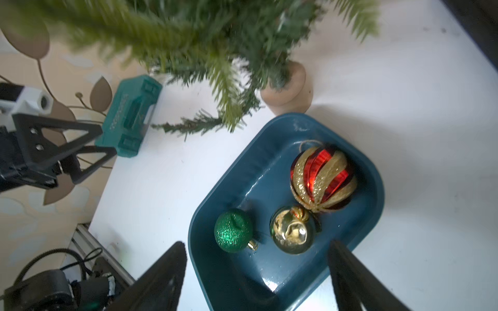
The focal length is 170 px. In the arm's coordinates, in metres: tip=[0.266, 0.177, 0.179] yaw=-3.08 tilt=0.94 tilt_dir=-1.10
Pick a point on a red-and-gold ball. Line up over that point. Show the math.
Red-and-gold ball: at (324, 182)
Going straight down, the gripper lands at: (308, 238)
Error right in the image: about 0.029 m
Error up in the image: about 0.054 m
Image right, in the arm's axes = (cos(yaw), sin(yaw)) = (cos(-3.08), sin(-3.08)) = (-0.998, -0.062)
Image up, in the arm's axes = (-sin(yaw), cos(yaw)) = (0.062, -0.998)
Move = error right * image right + error up * image up = 0.029 * (-0.998, -0.062) + 0.054 * (0.062, -0.998) = (-0.026, -0.056) m
New position = tip + move = (0.266, 0.177) + (-0.026, -0.056) = (0.240, 0.121) m
Length of the move = sqrt((-0.026)^2 + (-0.056)^2) = 0.062 m
Lined up before moving (within 0.02 m)? 0.062 >= 0.02, so no
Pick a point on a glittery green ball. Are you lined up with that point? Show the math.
Glittery green ball: at (234, 225)
Going straight down, the gripper lands at: (308, 238)
Error right in the image: about -0.103 m
Error up in the image: about 0.013 m
Image right, in the arm's axes = (cos(yaw), sin(yaw)) = (cos(-3.08), sin(-3.08)) = (-0.998, -0.062)
Image up, in the arm's axes = (-sin(yaw), cos(yaw)) = (0.062, -0.998)
Move = error right * image right + error up * image up = -0.103 * (-0.998, -0.062) + 0.013 * (0.062, -0.998) = (0.104, -0.007) m
New position = tip + move = (0.266, 0.177) + (0.104, -0.007) = (0.370, 0.170) m
Length of the move = sqrt(0.104^2 + (-0.007)^2) = 0.104 m
Lined up (within 0.02 m)? 0.104 >= 0.02, so no
